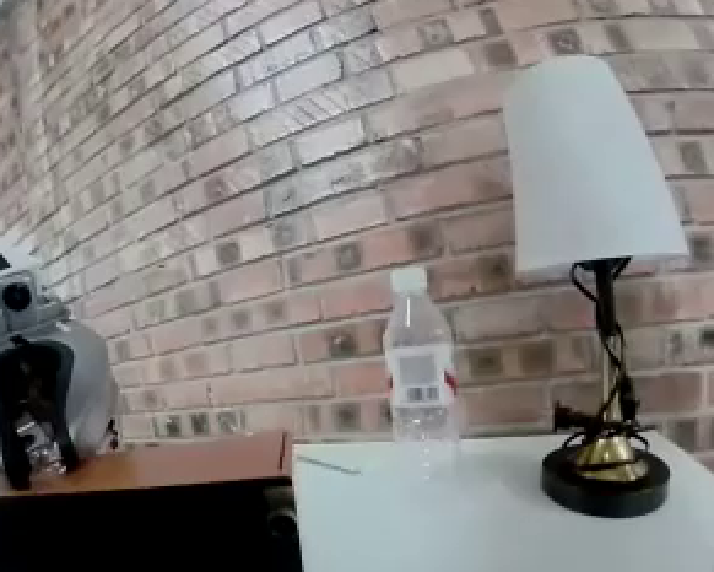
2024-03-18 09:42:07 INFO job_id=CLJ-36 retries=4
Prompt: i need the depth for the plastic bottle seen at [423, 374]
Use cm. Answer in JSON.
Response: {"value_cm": 34.0}

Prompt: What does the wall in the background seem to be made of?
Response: The wall seems to be made of bricks.

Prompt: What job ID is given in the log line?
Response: The job ID in the log line is CLJ-36.

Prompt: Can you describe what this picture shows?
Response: A clear bottle with a white cap and a lamp with a dark round base stand on a white surface in front of a brick wall, with a brown-topped surface holding a grey and black device on the left.

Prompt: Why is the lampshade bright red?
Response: The lampshade is not red; it is white.

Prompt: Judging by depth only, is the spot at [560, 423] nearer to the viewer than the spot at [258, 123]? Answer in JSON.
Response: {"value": true}

